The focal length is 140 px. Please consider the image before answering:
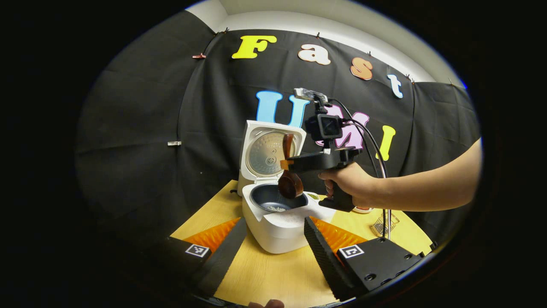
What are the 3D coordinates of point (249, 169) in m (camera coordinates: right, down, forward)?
(-0.087, 0.048, 0.485)

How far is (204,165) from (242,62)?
0.810 metres

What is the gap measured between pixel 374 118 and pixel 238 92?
936 mm

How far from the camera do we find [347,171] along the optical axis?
217mm

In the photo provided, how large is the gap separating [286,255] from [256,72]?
3.358 ft

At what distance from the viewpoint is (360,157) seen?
0.811m

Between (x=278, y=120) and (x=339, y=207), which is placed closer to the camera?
(x=339, y=207)

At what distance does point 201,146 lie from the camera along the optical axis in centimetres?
77.7

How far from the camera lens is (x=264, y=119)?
0.773 meters

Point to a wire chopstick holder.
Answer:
(379,226)

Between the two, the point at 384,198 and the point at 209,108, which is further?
the point at 209,108

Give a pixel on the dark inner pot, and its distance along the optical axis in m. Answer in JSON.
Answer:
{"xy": [266, 199], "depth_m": 0.540}

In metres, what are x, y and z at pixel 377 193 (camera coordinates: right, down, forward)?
(0.168, 0.067, 0.167)

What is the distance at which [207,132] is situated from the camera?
76.4 centimetres

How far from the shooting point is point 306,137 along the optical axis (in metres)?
0.804

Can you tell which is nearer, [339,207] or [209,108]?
[339,207]

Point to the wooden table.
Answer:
(274,274)

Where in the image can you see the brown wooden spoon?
(290,184)

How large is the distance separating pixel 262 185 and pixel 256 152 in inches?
5.79

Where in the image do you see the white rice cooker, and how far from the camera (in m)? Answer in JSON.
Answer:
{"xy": [274, 231], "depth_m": 0.266}

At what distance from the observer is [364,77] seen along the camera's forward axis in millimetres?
653

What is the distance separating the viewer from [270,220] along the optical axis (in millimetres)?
275
